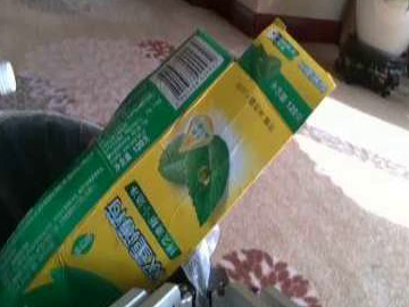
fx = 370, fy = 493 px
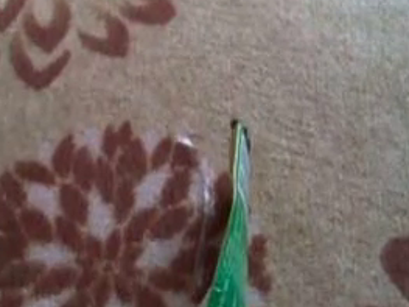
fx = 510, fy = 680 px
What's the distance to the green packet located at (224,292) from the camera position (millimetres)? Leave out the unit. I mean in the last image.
249
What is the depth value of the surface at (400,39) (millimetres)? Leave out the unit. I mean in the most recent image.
486
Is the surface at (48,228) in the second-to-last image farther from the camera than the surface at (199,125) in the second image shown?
No
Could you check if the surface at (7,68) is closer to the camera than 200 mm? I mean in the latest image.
No
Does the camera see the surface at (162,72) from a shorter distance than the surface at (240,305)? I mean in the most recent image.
No
